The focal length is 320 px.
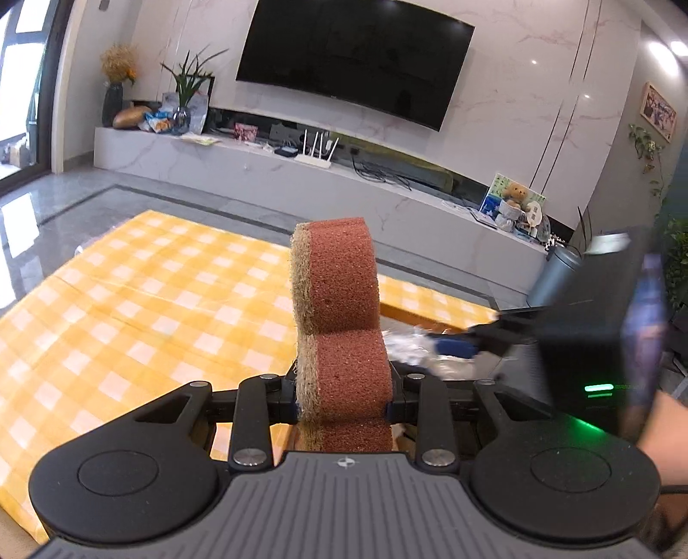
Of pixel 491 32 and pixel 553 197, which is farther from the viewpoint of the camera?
pixel 553 197

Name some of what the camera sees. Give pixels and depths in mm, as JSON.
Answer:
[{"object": "wall-mounted television", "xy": [356, 59], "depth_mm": 1414}, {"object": "long marble console", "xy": [300, 171], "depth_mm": 1639}, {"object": "white router", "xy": [316, 150], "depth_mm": 1741}]

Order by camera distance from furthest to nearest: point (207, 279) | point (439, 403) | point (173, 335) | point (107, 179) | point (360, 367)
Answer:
point (107, 179), point (207, 279), point (173, 335), point (360, 367), point (439, 403)

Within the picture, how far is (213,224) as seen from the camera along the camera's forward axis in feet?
4.77

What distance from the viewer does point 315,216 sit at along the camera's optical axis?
176.0 centimetres

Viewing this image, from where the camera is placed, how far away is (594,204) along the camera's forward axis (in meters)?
1.69

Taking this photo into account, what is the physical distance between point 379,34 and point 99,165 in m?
2.05

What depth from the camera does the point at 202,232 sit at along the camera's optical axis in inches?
22.07

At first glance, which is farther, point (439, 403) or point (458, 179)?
point (458, 179)

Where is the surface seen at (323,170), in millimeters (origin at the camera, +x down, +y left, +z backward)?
(-619, 118, -1623)

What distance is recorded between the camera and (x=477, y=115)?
156.2 centimetres

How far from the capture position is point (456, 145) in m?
1.68

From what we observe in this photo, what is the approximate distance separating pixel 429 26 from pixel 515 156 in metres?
0.92

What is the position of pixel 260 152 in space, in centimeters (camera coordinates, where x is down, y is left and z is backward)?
(-75.2, 47.3, -163.7)

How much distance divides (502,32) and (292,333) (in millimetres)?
2007

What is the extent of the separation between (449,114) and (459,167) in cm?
32.7

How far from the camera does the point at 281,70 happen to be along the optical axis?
4.859 ft

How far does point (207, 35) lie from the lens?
4.701 ft
